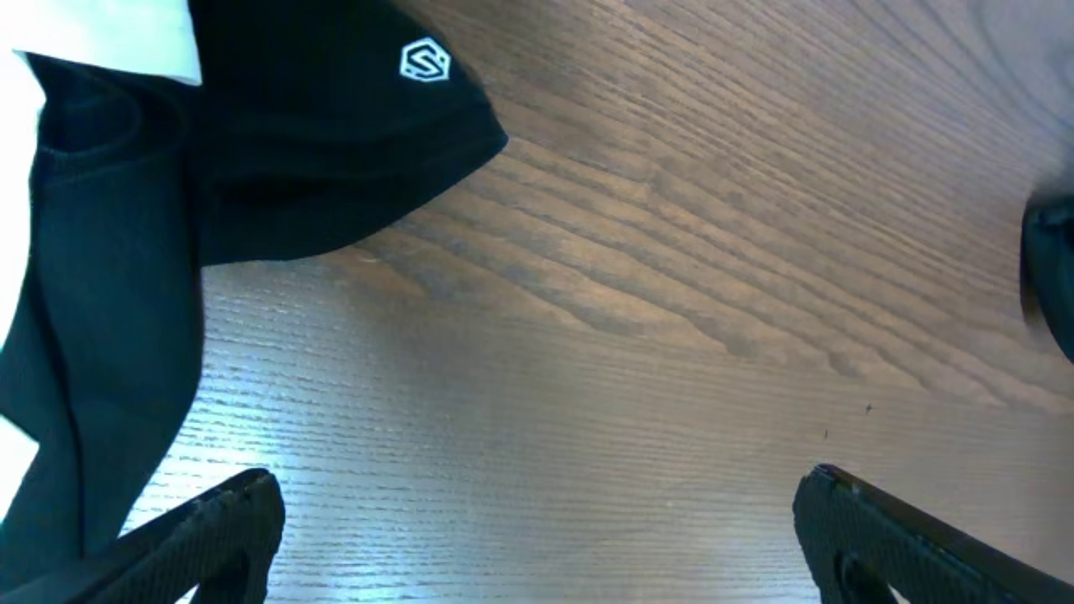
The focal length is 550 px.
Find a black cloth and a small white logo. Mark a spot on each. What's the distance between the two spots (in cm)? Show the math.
Black cloth: pixel (259, 166), depth ≈ 16.9 cm
Small white logo: pixel (427, 59), depth ≈ 19.3 cm
Offset across the image ≈ 6.5 cm
Depth offset = 19.3 − 16.9 = 2.4 cm
Straight-line distance = √(offset across the image² + depth offset²) = √(6.5² + 2.4²) = 6.9 cm
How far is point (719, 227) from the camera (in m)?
0.27
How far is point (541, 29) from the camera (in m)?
0.22
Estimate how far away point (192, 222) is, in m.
0.17
